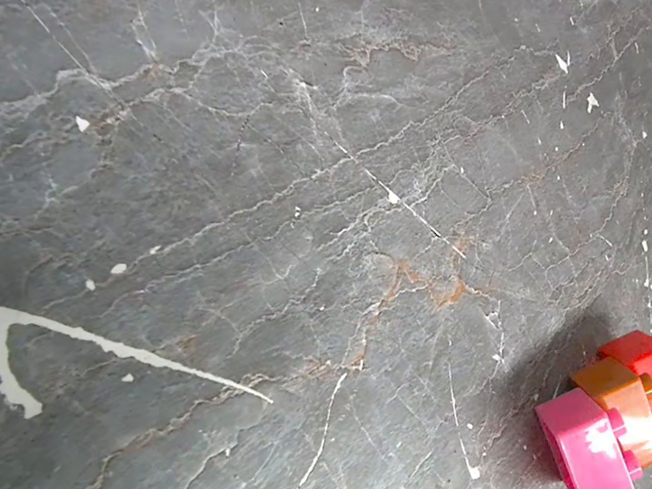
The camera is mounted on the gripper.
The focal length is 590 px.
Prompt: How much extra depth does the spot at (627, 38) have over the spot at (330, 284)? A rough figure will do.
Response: about 5 inches

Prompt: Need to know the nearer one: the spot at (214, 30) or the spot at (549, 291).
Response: the spot at (214, 30)

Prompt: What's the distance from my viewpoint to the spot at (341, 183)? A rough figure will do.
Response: about 8 inches

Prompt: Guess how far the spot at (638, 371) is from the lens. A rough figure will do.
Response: about 8 inches

